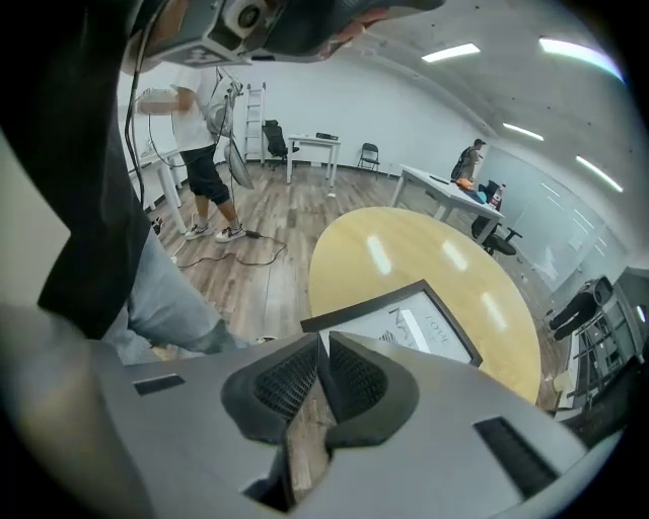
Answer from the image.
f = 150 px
Point to any table.
column 427, row 252
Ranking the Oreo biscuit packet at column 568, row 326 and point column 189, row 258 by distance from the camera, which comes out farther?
Can't see any Oreo biscuit packet.
From where this photo was taken, how far away is point column 302, row 143? Round it. Spell it out.
One hundred ninety-nine centimetres.
